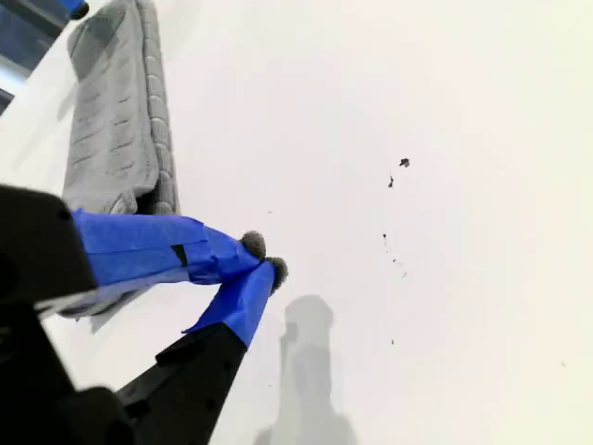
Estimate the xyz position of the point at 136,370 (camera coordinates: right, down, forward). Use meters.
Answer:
(-0.079, 0.073, 0.210)

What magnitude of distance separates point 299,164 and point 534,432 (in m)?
0.132

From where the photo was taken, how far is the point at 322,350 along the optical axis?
0.148 metres

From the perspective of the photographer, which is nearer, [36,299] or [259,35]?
[36,299]

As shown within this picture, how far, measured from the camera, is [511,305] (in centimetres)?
11.5

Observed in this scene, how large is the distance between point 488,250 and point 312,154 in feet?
0.296

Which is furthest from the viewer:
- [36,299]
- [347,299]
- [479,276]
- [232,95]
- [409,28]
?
[232,95]

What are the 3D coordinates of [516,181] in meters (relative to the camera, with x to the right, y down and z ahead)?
(0.066, -0.012, 0.126)

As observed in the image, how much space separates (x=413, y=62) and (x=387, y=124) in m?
0.028

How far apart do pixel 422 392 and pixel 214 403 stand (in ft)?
0.209

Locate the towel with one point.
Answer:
[118, 139]

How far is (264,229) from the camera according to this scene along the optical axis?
19.1 cm

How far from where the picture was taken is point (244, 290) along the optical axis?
0.383ft

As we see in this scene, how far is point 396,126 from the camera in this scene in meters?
0.164

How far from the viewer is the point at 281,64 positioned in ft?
0.768

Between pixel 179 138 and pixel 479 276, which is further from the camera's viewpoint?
pixel 179 138

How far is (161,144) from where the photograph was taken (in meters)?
0.281

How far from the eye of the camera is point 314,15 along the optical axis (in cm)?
23.2
